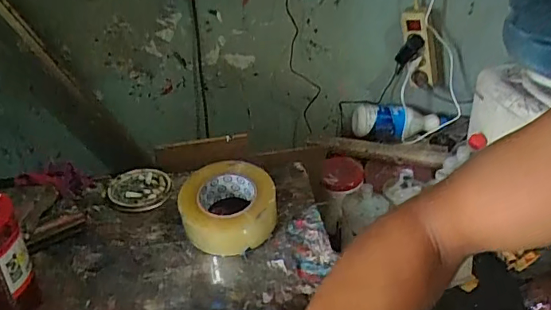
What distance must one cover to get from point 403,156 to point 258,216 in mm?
498

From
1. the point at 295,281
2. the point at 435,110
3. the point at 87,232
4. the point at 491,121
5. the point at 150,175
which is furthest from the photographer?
the point at 435,110

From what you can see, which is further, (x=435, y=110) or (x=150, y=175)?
(x=435, y=110)

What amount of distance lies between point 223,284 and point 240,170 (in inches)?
6.63

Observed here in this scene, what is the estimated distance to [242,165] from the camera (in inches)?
27.96

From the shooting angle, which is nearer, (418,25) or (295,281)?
(295,281)

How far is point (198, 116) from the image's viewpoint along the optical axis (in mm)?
1164

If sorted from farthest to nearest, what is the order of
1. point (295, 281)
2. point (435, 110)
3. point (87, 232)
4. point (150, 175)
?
point (435, 110) → point (150, 175) → point (87, 232) → point (295, 281)

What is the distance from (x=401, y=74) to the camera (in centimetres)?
107.3

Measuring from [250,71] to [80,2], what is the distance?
0.367 metres

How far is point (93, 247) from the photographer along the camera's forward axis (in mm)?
695

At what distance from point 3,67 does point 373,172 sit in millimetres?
783

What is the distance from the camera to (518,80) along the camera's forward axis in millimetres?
944

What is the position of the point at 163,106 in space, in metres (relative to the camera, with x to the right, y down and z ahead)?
(-0.254, -0.109, 1.123)

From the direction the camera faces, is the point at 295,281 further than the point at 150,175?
No

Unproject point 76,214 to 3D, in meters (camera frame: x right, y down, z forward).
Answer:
(-0.292, 0.087, 0.726)

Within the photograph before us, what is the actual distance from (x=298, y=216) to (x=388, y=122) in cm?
47.0

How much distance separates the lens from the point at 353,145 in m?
1.042

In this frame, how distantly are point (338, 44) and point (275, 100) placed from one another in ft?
0.654

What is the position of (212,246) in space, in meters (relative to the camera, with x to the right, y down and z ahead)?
(-0.085, 0.123, 0.662)

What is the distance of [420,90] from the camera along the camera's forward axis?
110.0 centimetres

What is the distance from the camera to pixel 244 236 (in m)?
0.656

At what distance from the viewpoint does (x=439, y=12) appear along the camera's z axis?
1043 millimetres
